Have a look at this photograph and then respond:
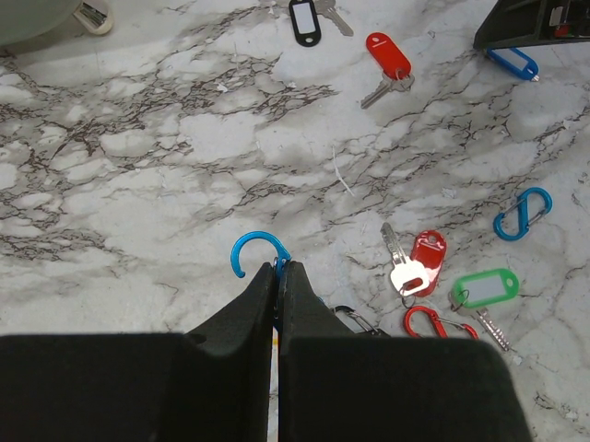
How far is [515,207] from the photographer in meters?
0.268

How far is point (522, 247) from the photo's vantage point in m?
0.261

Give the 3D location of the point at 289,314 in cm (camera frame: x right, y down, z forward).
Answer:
(-0.2, 2.2, 8.9)

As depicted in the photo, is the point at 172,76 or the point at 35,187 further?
the point at 172,76

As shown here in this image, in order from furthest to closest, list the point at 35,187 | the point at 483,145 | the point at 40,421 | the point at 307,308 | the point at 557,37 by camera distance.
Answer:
1. the point at 483,145
2. the point at 35,187
3. the point at 557,37
4. the point at 307,308
5. the point at 40,421

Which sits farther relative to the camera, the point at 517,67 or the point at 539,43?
the point at 517,67

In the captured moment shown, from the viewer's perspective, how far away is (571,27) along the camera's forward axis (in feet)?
0.678

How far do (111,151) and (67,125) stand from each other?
41mm

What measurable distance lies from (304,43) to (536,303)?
265mm

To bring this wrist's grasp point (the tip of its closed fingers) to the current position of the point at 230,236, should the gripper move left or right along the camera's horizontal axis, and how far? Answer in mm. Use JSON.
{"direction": "left", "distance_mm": 41}

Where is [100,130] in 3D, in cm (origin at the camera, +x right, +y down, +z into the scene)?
(-14.9, -7.2, 27.0)

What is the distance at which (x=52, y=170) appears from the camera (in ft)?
0.852

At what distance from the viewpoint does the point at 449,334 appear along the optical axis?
24.1 cm

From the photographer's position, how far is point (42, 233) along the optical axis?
0.247 meters

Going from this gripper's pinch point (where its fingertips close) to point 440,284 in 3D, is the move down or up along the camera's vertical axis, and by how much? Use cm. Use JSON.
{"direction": "down", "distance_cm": 2.2}

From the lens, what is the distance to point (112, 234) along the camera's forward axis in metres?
0.250

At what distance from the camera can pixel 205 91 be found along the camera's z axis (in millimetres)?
283

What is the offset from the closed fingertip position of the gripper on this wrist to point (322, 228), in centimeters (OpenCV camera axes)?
(2.4, -1.6, 10.8)

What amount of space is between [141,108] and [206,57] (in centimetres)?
6.7

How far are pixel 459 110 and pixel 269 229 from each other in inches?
7.11

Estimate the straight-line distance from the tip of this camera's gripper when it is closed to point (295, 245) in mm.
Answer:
105

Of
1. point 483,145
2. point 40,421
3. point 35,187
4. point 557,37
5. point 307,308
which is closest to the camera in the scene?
point 40,421

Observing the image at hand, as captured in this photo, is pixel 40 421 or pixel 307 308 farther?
pixel 307 308

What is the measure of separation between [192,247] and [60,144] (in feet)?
0.423

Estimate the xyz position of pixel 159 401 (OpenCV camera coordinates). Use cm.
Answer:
(-1.1, 1.5, 3.0)

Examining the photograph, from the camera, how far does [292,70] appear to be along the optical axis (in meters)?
0.292

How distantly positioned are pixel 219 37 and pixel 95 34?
101 mm
